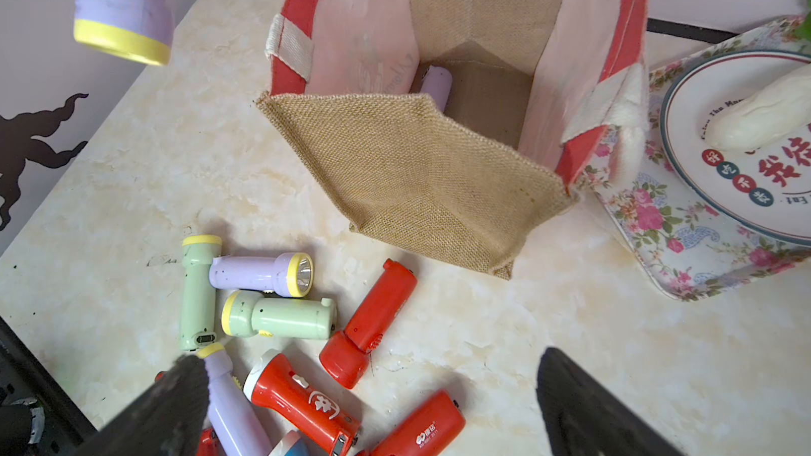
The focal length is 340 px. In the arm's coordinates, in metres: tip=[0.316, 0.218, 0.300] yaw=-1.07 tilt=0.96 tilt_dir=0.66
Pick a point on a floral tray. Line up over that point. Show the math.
Floral tray: pixel (717, 257)
Spot straight below the gripper: (435, 369)
Gap right in the picture ≈ 0.275 m
Gap up in the picture ≈ 0.091 m
Picture right, in the arm's axes = (cos(yaw), sin(yaw)) = (cos(-1.07), sin(-1.07)) = (0.480, -0.877)
Picture up, in the arm's axes = (-sin(yaw), cos(yaw)) = (0.877, 0.480)
Move = gap right × picture right + gap up × picture up = 0.275 × (0.480, -0.877) + 0.091 × (0.877, 0.480) = (0.212, -0.197) m
Goal = tip + move = (0.316, 0.218) + (0.212, -0.197) = (0.528, 0.021) m
Distance to move = √(0.212² + (-0.197)²) = 0.289 m
Lined up before moving (within 0.02 m)? 0.289 ≥ 0.02, so no
